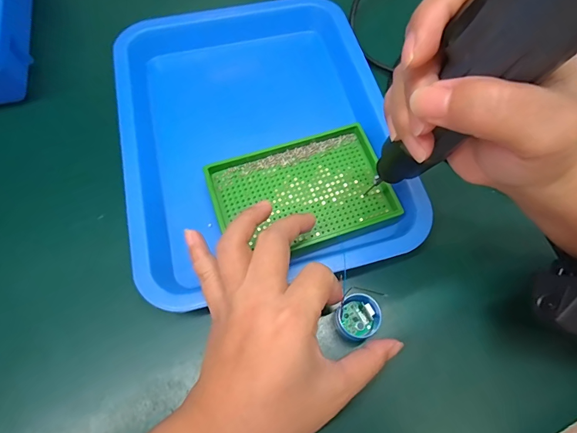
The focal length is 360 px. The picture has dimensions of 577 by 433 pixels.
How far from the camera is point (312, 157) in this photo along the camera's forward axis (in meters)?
0.306

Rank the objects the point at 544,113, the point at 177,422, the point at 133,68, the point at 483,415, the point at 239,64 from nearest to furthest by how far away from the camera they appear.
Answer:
the point at 544,113, the point at 177,422, the point at 483,415, the point at 133,68, the point at 239,64

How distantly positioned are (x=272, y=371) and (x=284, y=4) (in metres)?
0.350

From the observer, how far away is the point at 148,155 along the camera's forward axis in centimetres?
31.4

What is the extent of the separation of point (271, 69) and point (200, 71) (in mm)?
75

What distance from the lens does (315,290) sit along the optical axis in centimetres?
20.7

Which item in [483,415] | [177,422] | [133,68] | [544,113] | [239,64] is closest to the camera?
[544,113]

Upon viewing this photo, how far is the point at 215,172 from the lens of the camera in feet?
0.990

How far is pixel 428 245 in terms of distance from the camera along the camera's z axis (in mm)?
294

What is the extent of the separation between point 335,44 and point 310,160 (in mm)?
142

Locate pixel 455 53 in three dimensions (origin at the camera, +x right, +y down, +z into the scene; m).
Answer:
(0.067, -0.066, 0.142)

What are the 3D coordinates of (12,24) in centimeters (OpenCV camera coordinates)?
(-25.4, -17.8, 34.4)

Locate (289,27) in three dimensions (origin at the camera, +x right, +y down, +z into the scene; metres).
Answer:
(0.002, -0.198, 0.378)

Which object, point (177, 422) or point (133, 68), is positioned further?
point (133, 68)

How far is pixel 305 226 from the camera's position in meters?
0.241

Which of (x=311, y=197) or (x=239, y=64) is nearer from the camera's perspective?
(x=311, y=197)

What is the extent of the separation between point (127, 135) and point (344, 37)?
0.226m

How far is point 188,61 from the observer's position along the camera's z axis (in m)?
0.380

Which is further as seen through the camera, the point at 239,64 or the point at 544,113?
the point at 239,64

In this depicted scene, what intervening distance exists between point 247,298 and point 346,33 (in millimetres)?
285

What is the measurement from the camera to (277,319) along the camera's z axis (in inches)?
7.59

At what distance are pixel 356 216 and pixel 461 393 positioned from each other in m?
0.150

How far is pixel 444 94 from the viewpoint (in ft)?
0.458
